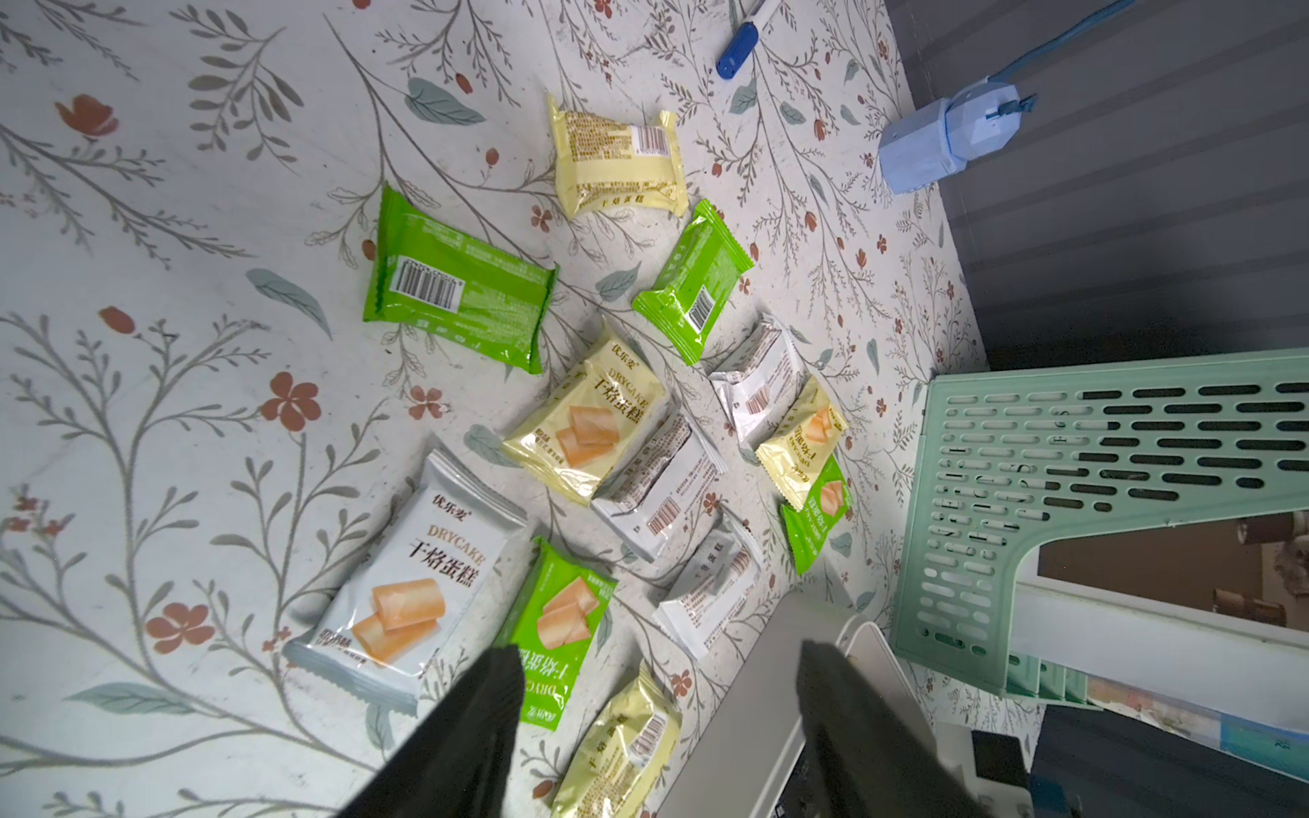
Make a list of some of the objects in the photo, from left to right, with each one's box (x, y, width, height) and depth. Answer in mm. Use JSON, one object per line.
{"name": "white snack packet", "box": [284, 442, 243, 273], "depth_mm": 180}
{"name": "green snack packet", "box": [363, 186, 195, 188], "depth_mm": 192}
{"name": "green snack packet", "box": [494, 537, 122, 194], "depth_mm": 221}
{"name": "yellow snack packet", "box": [502, 322, 163, 183], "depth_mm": 224}
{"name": "yellow snack packet", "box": [547, 96, 142, 123], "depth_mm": 235}
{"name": "yellow snack packet", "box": [552, 661, 129, 157], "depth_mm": 235}
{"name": "white snack packet", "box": [592, 406, 134, 156], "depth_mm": 260}
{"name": "green snack packet", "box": [633, 199, 121, 166], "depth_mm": 283}
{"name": "white snack packet", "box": [654, 509, 110, 150], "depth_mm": 275}
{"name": "white snack packet", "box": [709, 313, 98, 140], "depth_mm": 293}
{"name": "blue and white pen", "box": [717, 0, 66, 80], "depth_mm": 308}
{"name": "yellow snack packet", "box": [755, 374, 93, 136], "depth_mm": 337}
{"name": "green snack packet", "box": [781, 455, 68, 119], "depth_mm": 333}
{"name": "light blue plastic device", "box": [879, 80, 144, 114], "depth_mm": 394}
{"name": "green plastic basket", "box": [892, 349, 417, 347], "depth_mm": 403}

